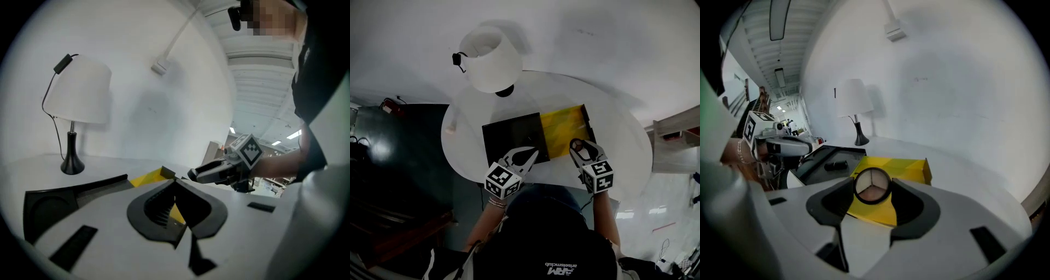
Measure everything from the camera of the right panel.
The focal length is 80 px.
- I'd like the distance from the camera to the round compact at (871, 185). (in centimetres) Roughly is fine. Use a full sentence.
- The range from the camera to the round compact at (871, 185) is 10 centimetres.
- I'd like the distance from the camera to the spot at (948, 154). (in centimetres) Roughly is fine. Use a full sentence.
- The range from the camera to the spot at (948, 154) is 30 centimetres.
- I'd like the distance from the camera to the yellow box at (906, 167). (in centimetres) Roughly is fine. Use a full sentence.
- The range from the camera to the yellow box at (906, 167) is 27 centimetres.
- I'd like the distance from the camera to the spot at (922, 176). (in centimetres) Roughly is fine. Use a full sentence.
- The range from the camera to the spot at (922, 176) is 23 centimetres.
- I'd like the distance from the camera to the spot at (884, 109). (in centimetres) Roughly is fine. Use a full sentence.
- The range from the camera to the spot at (884, 109) is 47 centimetres.
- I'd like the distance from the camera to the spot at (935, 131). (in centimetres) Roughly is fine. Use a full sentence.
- The range from the camera to the spot at (935, 131) is 33 centimetres.
